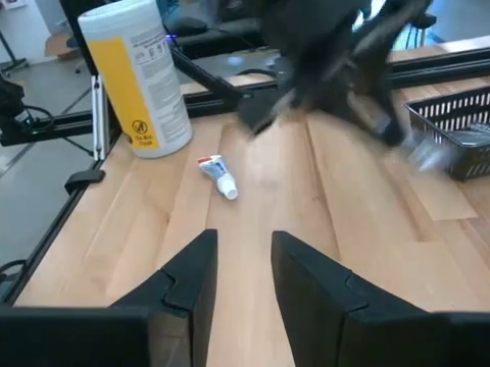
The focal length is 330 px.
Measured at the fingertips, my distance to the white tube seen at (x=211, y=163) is 34 centimetres.
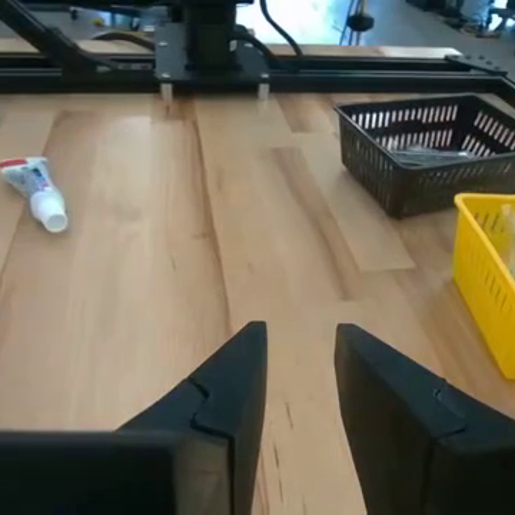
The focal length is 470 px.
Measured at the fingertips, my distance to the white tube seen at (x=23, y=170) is 32 centimetres.
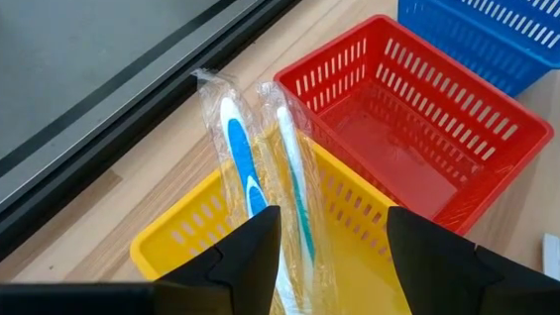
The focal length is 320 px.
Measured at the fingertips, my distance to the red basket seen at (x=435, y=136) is 19 centimetres.
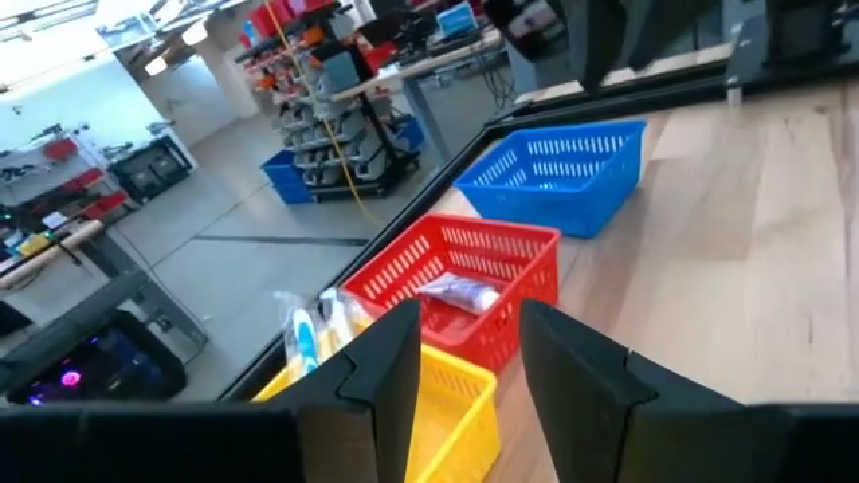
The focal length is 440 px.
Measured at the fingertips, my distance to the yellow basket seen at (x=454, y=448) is 12 centimetres.
